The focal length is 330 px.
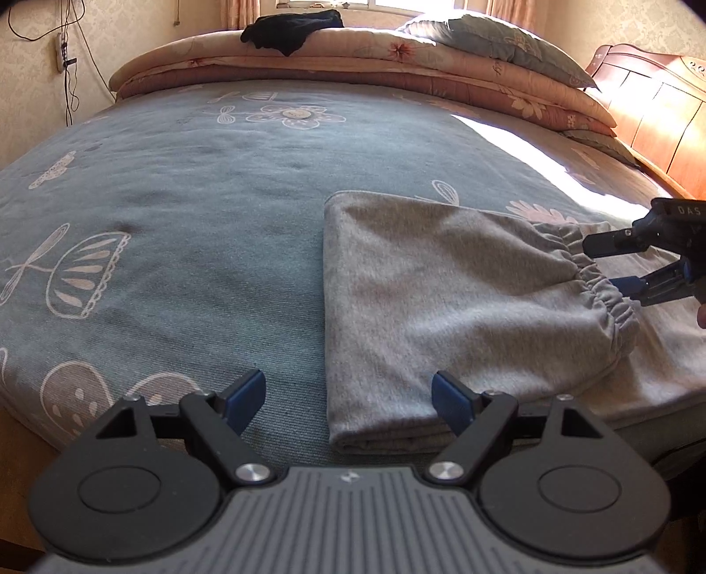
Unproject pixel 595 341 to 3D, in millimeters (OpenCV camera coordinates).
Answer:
(162, 29, 171)

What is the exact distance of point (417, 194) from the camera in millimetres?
331

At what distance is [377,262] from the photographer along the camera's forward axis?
21.5cm

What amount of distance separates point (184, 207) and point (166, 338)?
0.516 ft

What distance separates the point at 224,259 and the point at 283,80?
89.1 cm

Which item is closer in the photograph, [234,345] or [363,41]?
[234,345]

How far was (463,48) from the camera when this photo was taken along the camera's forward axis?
784 mm

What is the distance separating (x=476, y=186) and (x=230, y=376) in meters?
0.36

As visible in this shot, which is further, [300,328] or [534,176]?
[534,176]

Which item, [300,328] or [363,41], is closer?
[300,328]

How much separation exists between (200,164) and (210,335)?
273 millimetres

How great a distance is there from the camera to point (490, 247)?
23.7 cm

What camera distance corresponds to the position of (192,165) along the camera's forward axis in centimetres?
35.4

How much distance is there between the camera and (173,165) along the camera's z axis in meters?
0.35

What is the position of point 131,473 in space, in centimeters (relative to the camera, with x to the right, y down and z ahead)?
(-4.6, 3.7, 5.0)

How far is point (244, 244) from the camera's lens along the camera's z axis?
0.25 m

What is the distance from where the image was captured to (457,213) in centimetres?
25.8

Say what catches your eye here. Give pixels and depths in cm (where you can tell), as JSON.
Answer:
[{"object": "black garment", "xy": [291, 31], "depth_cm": 72.8}, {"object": "pillow", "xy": [493, 39], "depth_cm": 72.3}, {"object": "grey garment", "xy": [446, 300], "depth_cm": 20.2}, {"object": "blue-green bedspread", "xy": [185, 220], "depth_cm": 26.7}, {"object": "wooden headboard", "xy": [652, 105]}]
